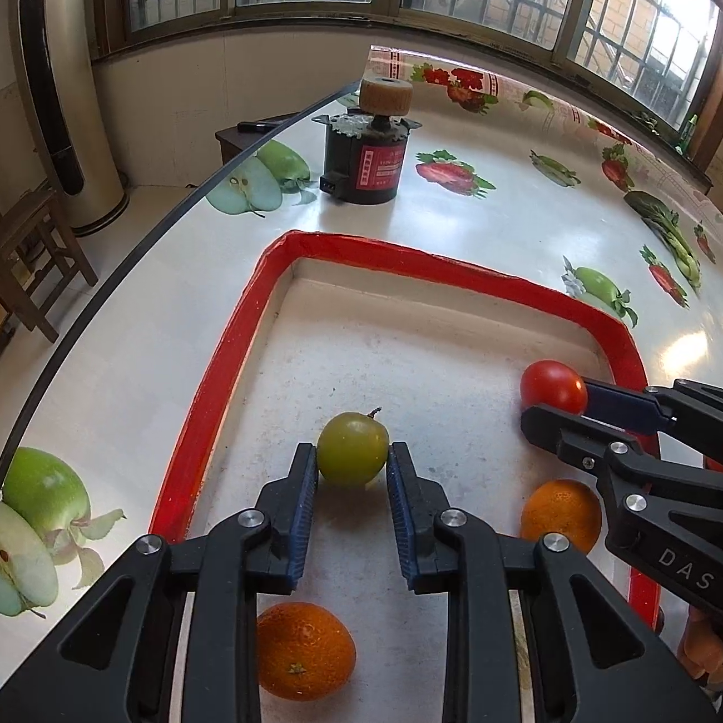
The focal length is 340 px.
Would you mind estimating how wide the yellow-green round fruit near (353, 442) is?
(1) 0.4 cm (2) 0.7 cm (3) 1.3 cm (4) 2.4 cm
4
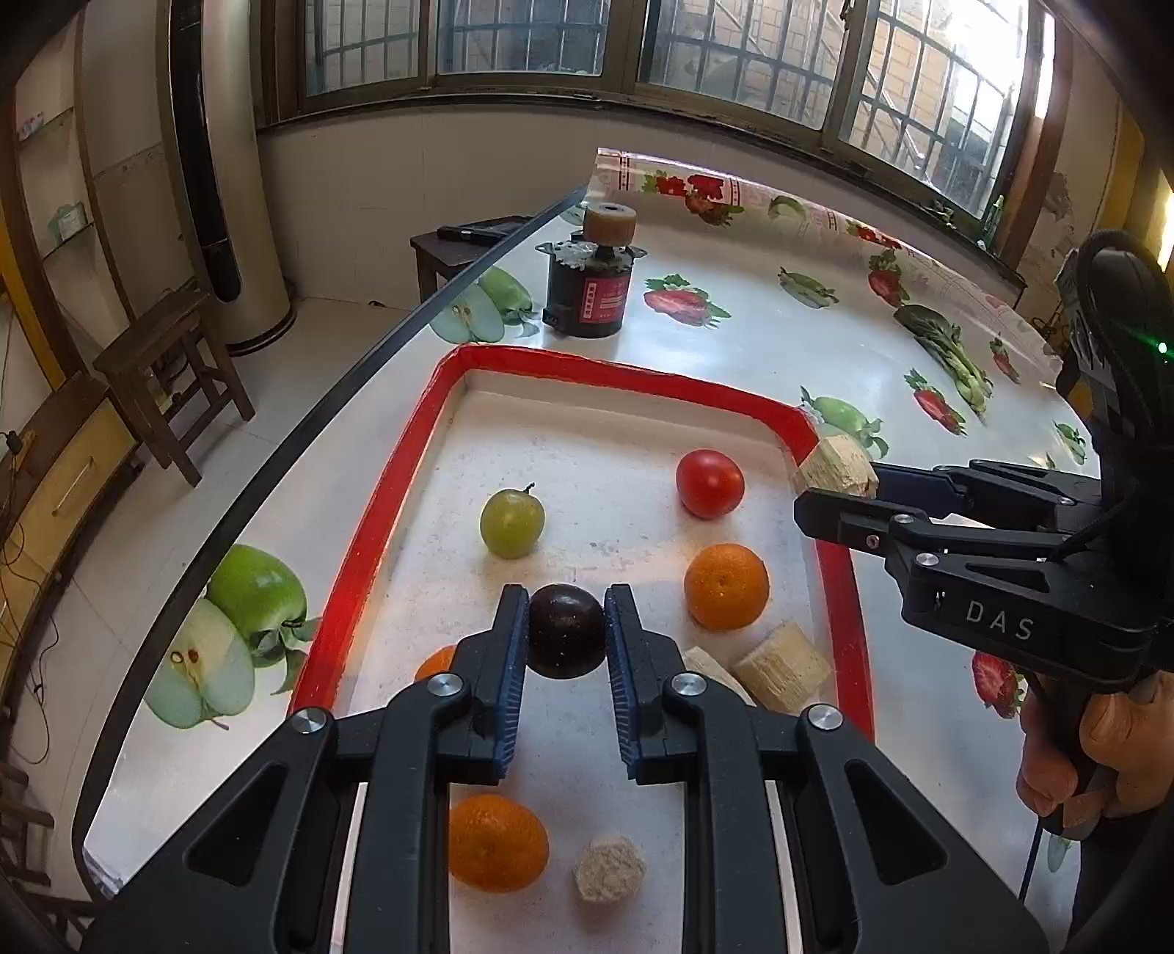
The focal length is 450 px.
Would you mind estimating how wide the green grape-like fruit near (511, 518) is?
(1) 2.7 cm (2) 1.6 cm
1
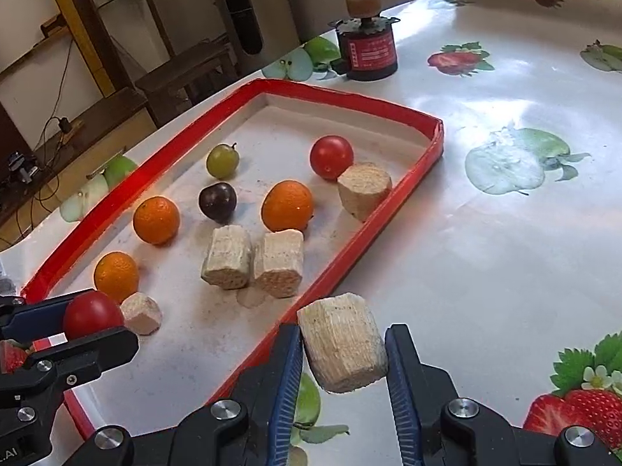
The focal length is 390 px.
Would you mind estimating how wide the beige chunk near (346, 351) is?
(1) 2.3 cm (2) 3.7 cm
1
